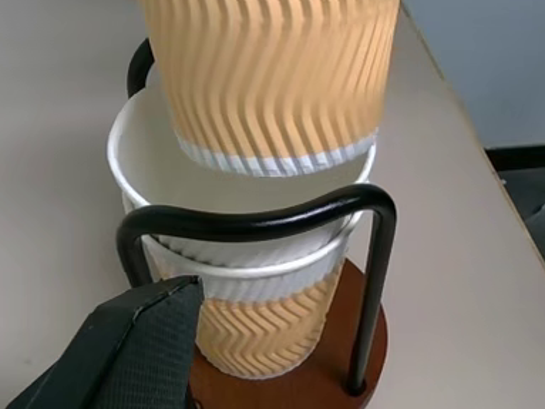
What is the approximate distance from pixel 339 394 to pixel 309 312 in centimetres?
5.5

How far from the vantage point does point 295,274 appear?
154mm

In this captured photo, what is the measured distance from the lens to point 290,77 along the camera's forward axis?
0.122 metres

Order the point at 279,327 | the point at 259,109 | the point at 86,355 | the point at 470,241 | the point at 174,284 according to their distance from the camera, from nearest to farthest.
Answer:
the point at 86,355 → the point at 174,284 → the point at 259,109 → the point at 279,327 → the point at 470,241

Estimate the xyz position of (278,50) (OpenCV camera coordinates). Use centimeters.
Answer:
(0.1, -3.1, 11.7)

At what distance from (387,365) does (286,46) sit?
160mm

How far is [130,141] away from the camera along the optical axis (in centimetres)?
15.9

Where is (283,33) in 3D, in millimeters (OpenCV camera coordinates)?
(3, -34, 115)

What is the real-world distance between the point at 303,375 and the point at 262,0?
0.508 ft

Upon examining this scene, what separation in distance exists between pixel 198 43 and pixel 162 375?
0.069 m

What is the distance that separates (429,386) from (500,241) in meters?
0.090

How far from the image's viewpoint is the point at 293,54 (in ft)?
0.389

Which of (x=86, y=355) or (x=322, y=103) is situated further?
(x=322, y=103)

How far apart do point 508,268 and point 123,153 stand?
0.194m

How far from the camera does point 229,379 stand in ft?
0.720

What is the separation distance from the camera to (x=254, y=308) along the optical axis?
16.7 centimetres

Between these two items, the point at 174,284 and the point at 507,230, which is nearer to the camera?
the point at 174,284

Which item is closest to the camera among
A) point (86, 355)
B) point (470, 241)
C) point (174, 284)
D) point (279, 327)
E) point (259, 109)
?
point (86, 355)

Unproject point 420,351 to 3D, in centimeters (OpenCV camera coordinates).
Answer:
(6.5, 6.4, 23.7)

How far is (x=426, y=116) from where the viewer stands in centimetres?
33.4

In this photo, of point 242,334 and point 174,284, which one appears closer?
point 174,284

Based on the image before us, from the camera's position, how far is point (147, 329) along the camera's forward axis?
0.260ft

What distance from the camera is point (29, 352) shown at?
9.37 inches
